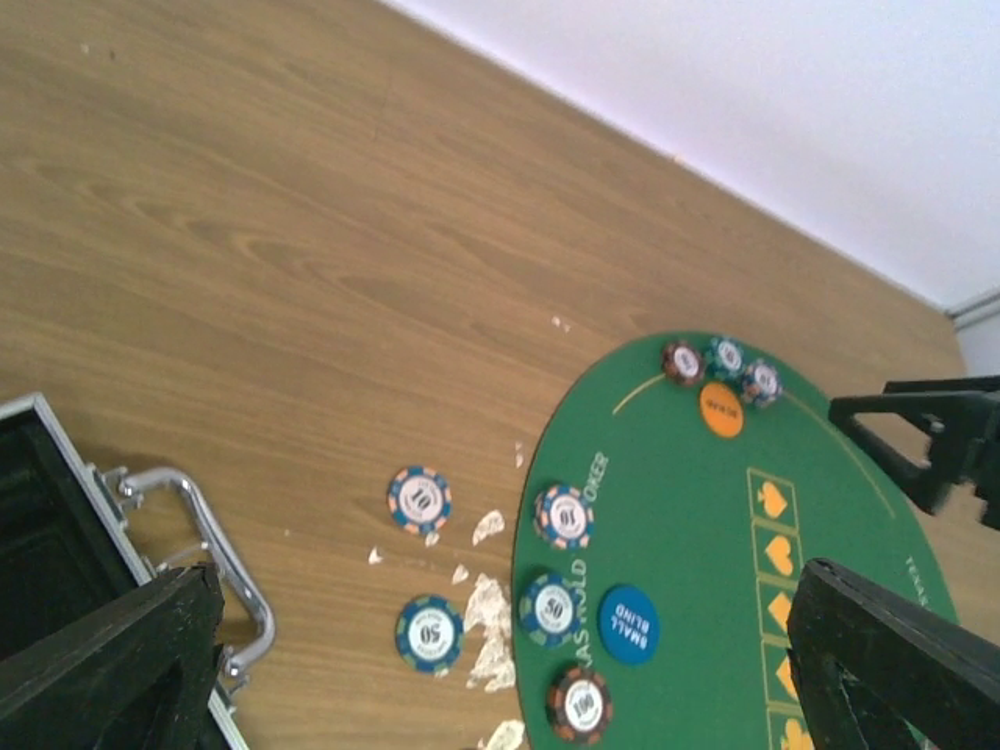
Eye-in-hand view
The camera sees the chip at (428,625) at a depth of 340 millimetres.
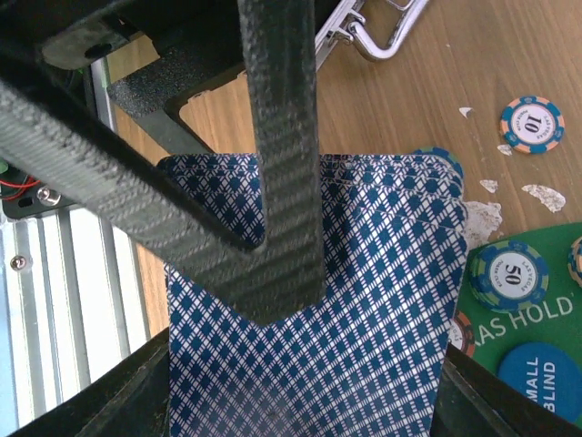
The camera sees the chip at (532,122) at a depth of 233 millimetres.
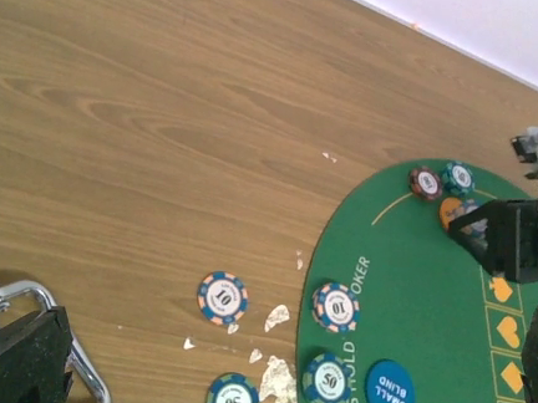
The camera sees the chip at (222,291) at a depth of 379 millimetres.
